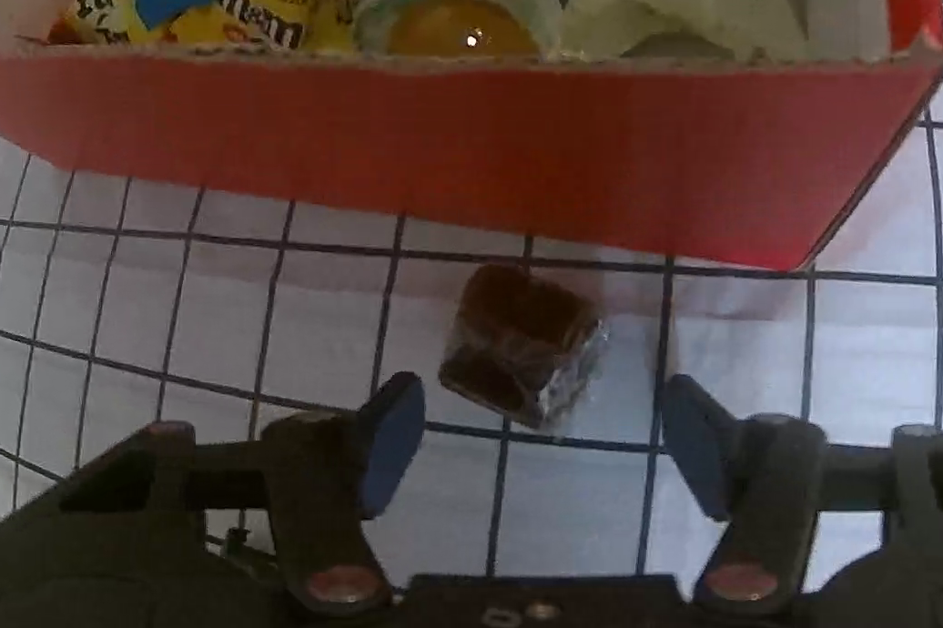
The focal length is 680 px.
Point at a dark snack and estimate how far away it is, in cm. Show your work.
Location: (526, 343)
Edges: (492, 409), (551, 283)
Apparent span = sqrt((551 - 492)^2 + (409 - 283)^2) = 139 px
True span: about 3.2 cm
Depth = focal length * true span / apparent span = 680 * 3.2 / 139 = 15.7 cm
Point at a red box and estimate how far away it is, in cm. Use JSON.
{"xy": [714, 163], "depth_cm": 10.3}
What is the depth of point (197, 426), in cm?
18.2
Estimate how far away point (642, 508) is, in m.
0.157
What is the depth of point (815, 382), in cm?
15.9
